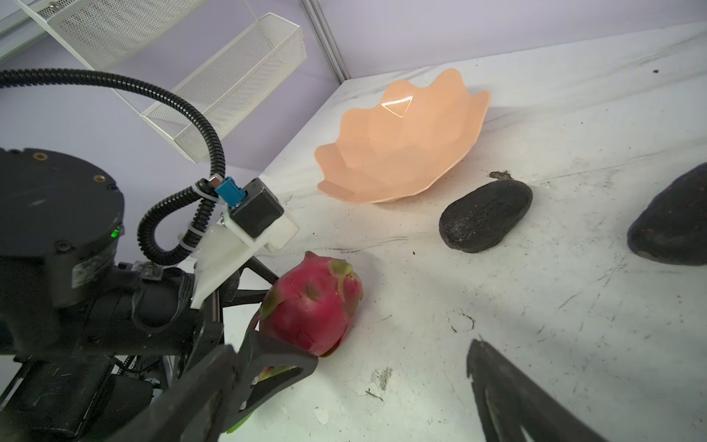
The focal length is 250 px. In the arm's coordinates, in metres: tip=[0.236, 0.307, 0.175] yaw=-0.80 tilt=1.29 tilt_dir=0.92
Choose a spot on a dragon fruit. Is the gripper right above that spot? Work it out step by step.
Dragon fruit: at (310, 302)
Where the gripper would land: (442, 424)
Offset right in the picture ≈ -0.075 m
Offset up in the picture ≈ 0.072 m
Picture right, in the arm's axes = (cos(yaw), sin(yaw)) = (cos(-0.80), sin(-0.80)) = (0.697, -0.717)
Picture up, in the arm's axes = (-sin(yaw), cos(yaw)) = (0.717, 0.697)
Move = offset right × picture right + offset up × picture up = -0.075 × (0.697, -0.717) + 0.072 × (0.717, 0.697) = (-0.001, 0.104) m
Goal = tip + move = (0.236, 0.307) + (-0.001, 0.104) = (0.235, 0.411) m
Distance to move = √((-0.001)² + 0.104²) = 0.104 m
Lined up (within 0.02 m)? 0.104 ≥ 0.02, so no
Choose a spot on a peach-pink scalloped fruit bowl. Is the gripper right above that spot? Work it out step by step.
Peach-pink scalloped fruit bowl: at (401, 141)
Where the gripper would land: (442, 424)
Offset right in the picture ≈ 0.027 m (measured parallel to the ground, though from here the point appears left of the landing spot)
Offset up in the picture ≈ 0.359 m
Picture right, in the arm's axes = (cos(yaw), sin(yaw)) = (cos(-0.80), sin(-0.80)) = (0.697, -0.717)
Picture up, in the arm's axes = (-sin(yaw), cos(yaw)) = (0.717, 0.697)
Move = offset right × picture right + offset up × picture up = 0.027 × (0.697, -0.717) + 0.359 × (0.717, 0.697) = (0.276, 0.231) m
Goal = tip + move = (0.236, 0.307) + (0.276, 0.231) = (0.512, 0.538) m
Distance to move = √(0.276² + 0.231²) = 0.360 m
Lined up (within 0.02 m)? 0.360 ≥ 0.02, so no
